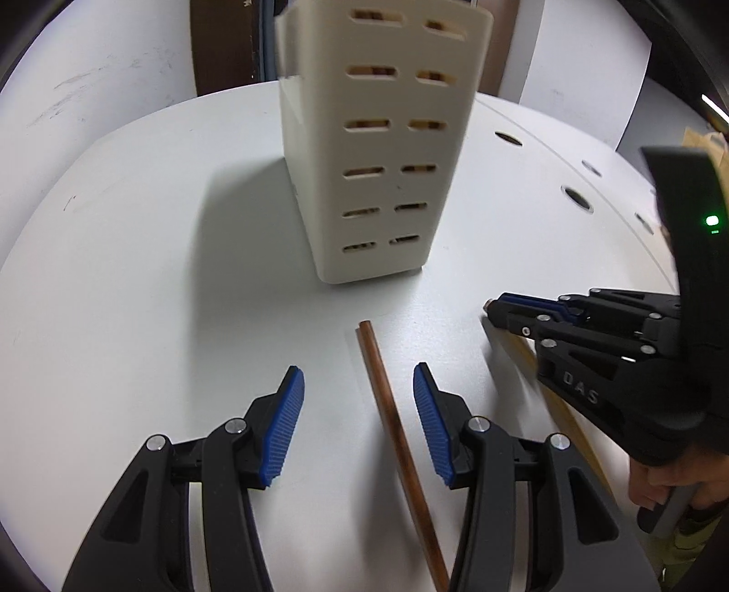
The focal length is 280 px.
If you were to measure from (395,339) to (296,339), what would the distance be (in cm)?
5.6

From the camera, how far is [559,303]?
133 mm

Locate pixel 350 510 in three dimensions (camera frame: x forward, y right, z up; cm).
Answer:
(10.4, -0.5, -9.4)

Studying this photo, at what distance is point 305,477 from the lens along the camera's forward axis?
11.2cm

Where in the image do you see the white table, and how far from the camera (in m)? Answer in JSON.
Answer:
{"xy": [136, 273], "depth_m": 0.171}

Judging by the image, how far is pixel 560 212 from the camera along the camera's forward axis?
0.879ft

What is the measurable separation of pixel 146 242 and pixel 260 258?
123 millimetres

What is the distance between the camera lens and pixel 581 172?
0.391m

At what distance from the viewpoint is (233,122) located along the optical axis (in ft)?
1.158

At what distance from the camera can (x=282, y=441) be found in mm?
84

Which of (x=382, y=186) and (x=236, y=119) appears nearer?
(x=382, y=186)

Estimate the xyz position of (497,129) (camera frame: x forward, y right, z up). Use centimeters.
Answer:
(42.5, 27.0, 35.1)

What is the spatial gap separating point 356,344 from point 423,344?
0.038 metres

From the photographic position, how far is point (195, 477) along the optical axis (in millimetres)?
61

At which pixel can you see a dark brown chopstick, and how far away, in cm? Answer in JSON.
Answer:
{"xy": [397, 436], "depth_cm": 12.6}

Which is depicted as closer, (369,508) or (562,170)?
(369,508)

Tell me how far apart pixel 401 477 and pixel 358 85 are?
0.166m

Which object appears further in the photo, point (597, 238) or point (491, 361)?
point (597, 238)

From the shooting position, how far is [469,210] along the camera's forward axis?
236mm
